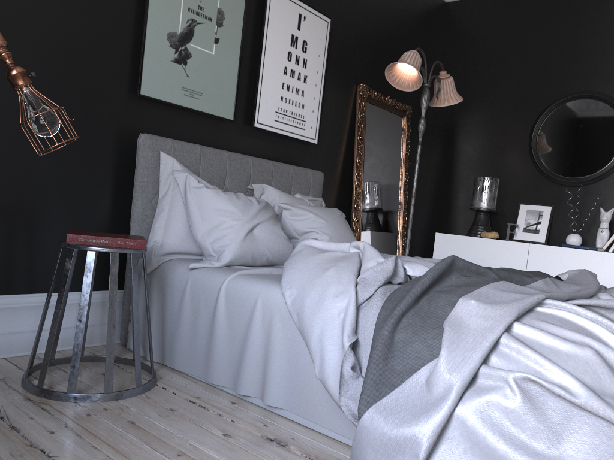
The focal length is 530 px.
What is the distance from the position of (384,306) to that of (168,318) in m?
1.41

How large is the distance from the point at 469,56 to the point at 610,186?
208 centimetres

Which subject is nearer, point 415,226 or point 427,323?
point 427,323

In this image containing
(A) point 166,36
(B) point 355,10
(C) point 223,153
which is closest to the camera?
(A) point 166,36

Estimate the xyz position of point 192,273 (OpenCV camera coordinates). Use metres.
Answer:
(-0.61, 0.18, 2.84)

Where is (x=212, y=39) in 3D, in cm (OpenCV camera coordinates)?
(-63, -135, 357)

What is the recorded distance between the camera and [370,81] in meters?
5.13

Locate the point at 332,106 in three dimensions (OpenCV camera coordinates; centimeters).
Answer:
(23, -119, 472)

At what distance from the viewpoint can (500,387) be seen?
1585mm

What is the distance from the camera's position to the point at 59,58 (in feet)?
9.40

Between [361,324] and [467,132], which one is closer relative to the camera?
[361,324]

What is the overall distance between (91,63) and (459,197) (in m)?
4.17

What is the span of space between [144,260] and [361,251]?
1.06 metres

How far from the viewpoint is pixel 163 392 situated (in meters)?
2.55

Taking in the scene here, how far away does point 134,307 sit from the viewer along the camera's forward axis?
2.48 metres

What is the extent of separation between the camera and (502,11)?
5697mm

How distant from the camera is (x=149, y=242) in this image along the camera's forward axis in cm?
310

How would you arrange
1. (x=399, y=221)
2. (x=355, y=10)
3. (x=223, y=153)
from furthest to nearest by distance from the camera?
1. (x=399, y=221)
2. (x=355, y=10)
3. (x=223, y=153)

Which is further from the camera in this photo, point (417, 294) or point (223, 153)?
point (223, 153)

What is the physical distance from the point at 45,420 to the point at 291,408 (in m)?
1.00

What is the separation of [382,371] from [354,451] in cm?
27

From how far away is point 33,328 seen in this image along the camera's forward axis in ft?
9.52

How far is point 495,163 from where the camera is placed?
18.7 ft
